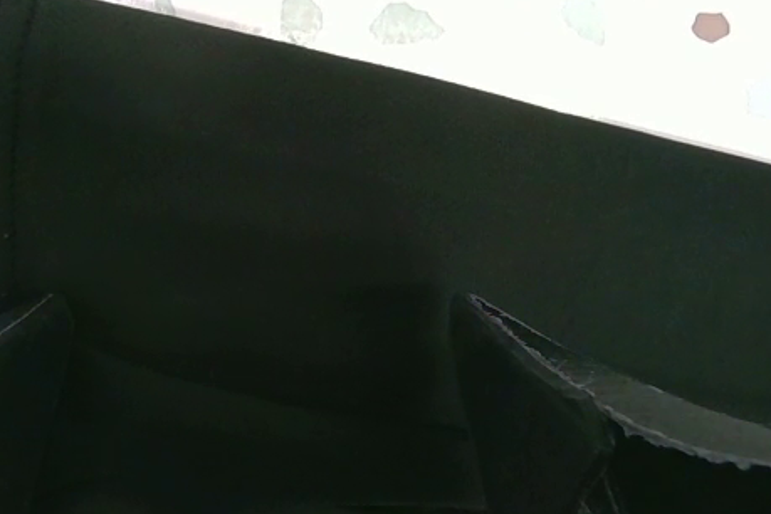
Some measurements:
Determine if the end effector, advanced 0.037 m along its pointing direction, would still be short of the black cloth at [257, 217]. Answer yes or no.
No
